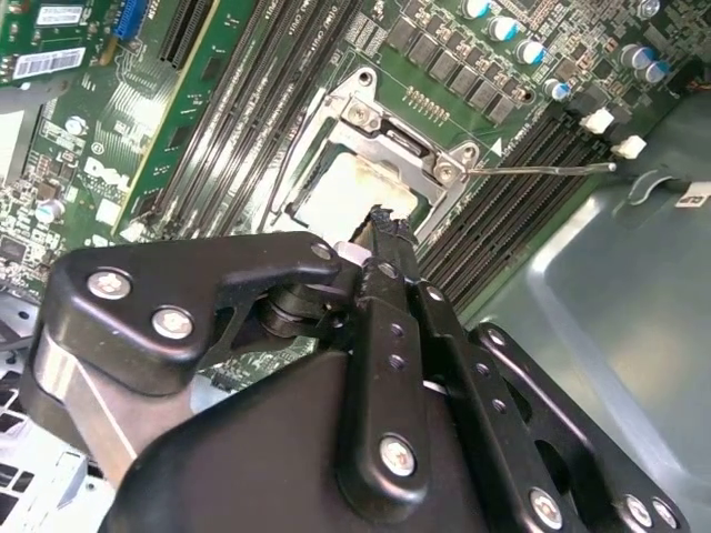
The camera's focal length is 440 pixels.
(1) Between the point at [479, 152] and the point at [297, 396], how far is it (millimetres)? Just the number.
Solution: 158
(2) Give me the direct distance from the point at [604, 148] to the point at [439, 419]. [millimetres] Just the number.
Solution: 155
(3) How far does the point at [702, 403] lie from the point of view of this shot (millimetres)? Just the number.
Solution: 131
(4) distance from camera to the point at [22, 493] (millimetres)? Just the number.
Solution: 222
